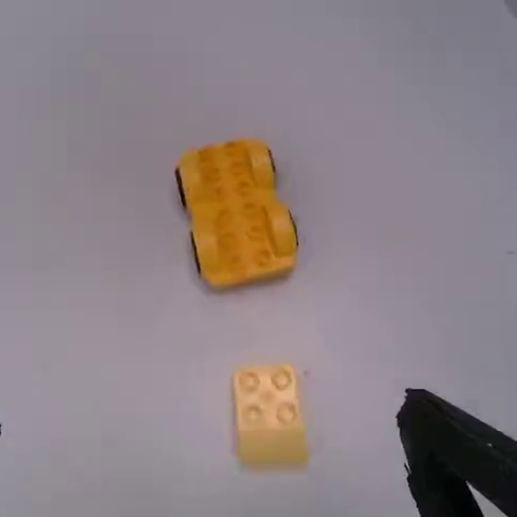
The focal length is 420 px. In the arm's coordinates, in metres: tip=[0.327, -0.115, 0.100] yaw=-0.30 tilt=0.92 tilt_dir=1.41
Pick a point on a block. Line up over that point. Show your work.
Block: at (271, 416)
Spot straight below the gripper: (246, 441)
Error right in the image: about 0.013 m
Error up in the image: about 0.011 m
Image right, in the arm's axes = (cos(yaw), sin(yaw)) = (cos(-0.30), sin(-0.30)) = (0.955, -0.296)
Image up, in the arm's axes = (-sin(yaw), cos(yaw)) = (0.296, 0.955)
Move = error right * image right + error up * image up = 0.013 * (0.955, -0.296) + 0.011 * (0.296, 0.955) = (0.016, 0.007) m
Goal = tip + move = (0.327, -0.115) + (0.016, 0.007) = (0.343, -0.108) m
Length of the move = sqrt(0.016^2 + 0.007^2) = 0.017 m
Already lined up (within 0.02 m)? 0.017 < 0.02, so yes
